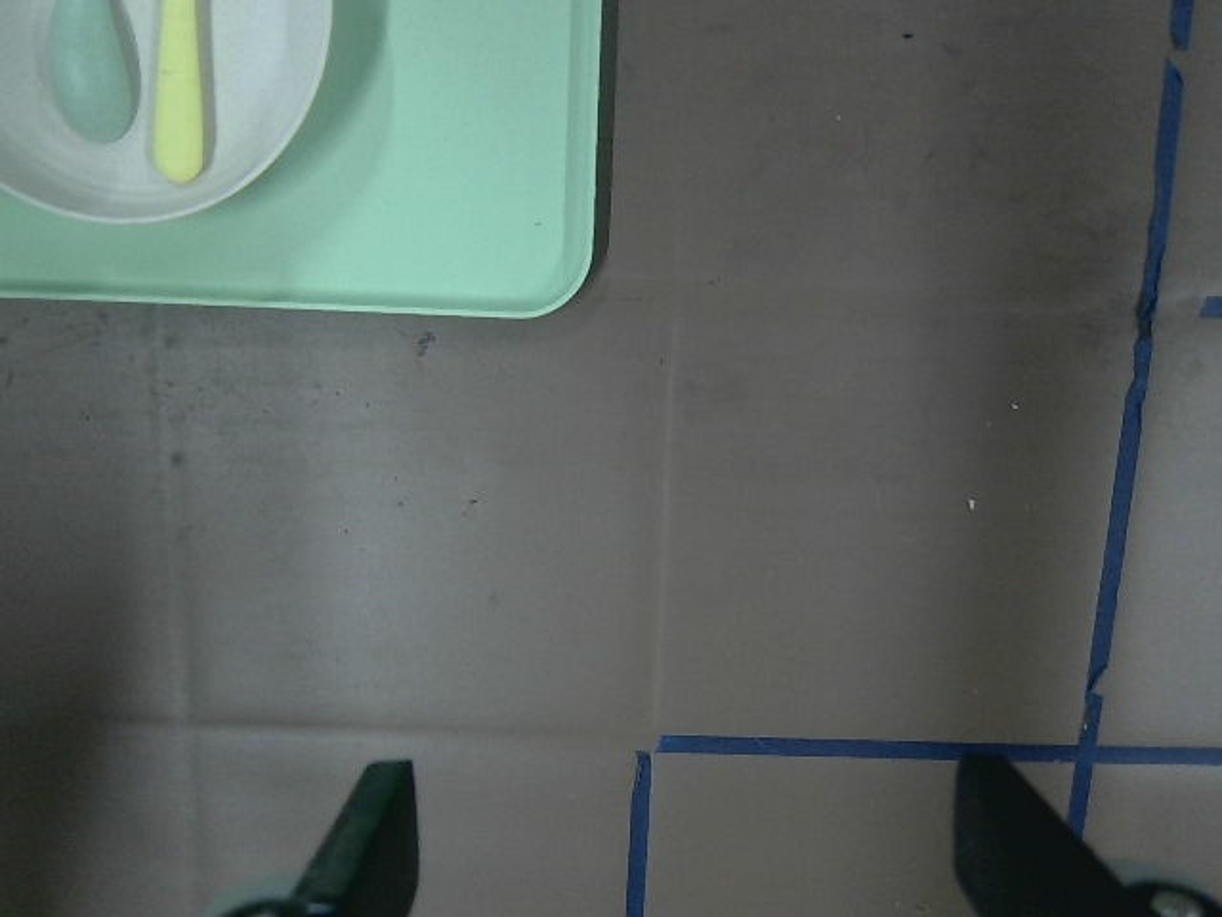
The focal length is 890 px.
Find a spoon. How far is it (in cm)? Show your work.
Location: (96, 77)
Edges: (52, 71), (136, 71)
Size in the image = 136 − 52 = 84 px
Real size ≈ 3.9 cm
Depth = focal length × real size / size in the image = 890 × 3.9 / 84 = 41.3 cm
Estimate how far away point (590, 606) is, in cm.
46.1
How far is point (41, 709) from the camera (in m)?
0.468
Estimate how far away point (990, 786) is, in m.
0.133
